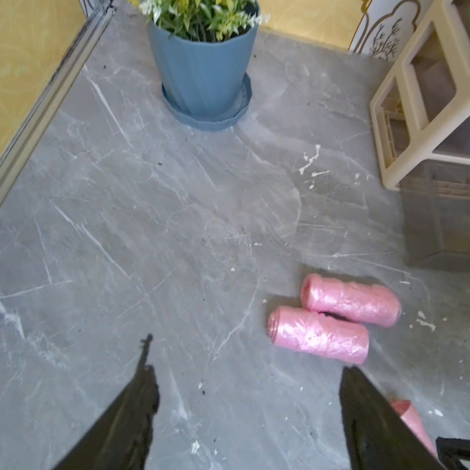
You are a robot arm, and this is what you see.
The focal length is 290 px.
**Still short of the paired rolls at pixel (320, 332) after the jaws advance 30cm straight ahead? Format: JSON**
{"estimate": false}

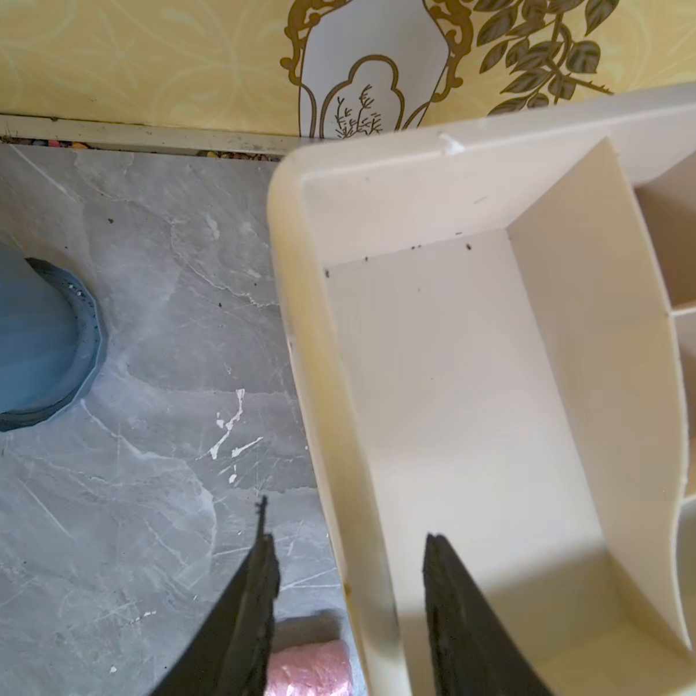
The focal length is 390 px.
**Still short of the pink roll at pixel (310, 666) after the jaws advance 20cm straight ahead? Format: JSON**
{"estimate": false}

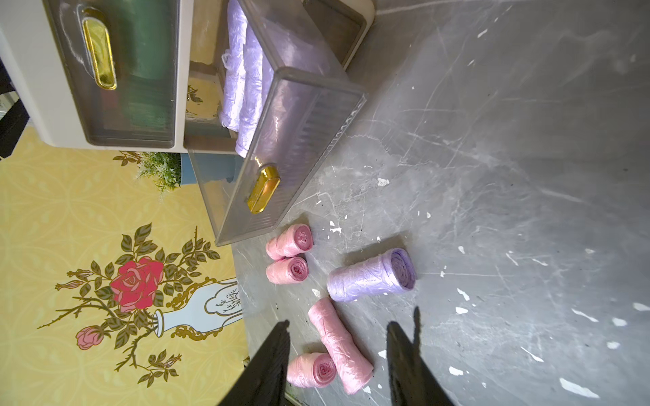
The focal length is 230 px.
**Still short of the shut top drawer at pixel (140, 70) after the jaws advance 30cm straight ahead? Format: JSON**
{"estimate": false}

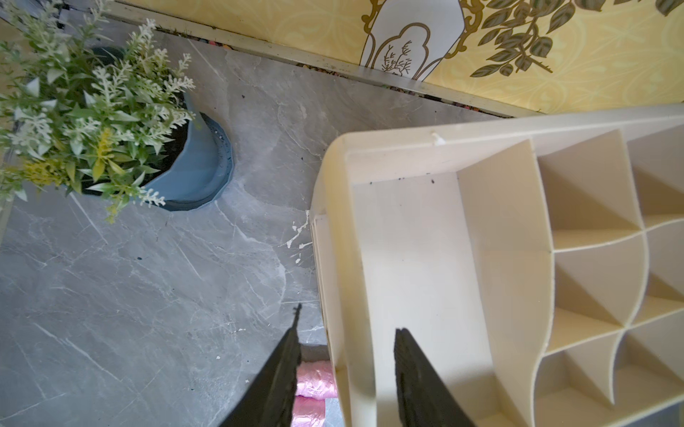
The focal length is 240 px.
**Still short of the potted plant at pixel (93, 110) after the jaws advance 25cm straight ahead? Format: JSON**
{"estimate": false}

